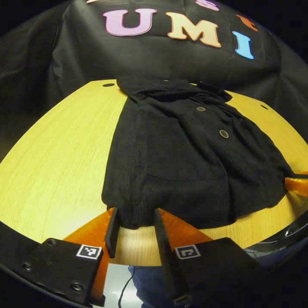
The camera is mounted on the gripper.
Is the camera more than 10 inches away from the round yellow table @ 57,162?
No.
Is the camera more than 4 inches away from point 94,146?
Yes.
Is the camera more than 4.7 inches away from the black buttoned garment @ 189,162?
Yes.
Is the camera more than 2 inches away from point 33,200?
Yes.
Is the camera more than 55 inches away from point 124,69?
No.
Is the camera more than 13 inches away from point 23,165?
No.
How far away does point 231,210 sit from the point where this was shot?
5.2 inches.
